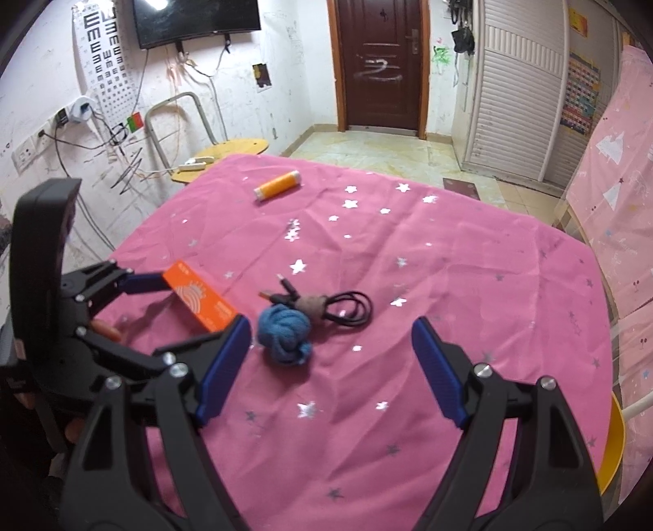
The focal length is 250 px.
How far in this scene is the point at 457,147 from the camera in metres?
1.832

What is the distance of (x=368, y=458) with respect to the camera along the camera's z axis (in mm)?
107

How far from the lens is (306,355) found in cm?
14.5

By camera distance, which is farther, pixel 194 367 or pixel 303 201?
pixel 303 201

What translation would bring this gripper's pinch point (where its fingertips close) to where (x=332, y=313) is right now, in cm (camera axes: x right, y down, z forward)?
(0.0, 0.3, 4.8)

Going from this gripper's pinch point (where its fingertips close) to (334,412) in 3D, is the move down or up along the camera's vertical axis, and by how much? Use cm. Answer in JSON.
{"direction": "down", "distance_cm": 5.5}

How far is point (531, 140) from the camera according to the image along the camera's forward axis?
1.285 meters

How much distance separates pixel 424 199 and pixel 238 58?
62.43 inches

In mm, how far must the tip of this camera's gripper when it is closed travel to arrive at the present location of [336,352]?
36

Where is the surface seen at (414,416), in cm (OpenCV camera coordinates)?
(5.0, 9.5, 12.2)

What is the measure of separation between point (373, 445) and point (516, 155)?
2.133m

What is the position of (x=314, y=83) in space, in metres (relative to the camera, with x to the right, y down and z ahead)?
(-0.163, -1.708, 2.046)

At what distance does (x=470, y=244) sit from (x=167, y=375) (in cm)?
24.2

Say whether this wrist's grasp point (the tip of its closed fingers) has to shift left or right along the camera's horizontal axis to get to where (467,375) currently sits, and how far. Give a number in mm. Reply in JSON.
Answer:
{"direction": "right", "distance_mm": 45}

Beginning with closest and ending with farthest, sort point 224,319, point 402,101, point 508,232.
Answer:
point 224,319
point 508,232
point 402,101

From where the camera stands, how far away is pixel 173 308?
184 mm

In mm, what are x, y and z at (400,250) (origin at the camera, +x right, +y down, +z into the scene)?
(60, -6, 212)

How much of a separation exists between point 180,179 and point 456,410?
102.7cm

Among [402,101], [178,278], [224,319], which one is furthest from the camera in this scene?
[402,101]

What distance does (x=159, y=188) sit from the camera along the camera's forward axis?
0.900 m

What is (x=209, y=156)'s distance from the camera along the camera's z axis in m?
0.932

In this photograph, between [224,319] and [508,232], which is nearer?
[224,319]

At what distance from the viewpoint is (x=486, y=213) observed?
237 mm

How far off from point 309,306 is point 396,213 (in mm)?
139

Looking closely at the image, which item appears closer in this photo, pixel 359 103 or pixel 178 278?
pixel 178 278

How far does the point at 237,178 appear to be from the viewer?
0.323 m

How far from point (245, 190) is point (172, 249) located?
0.388 feet
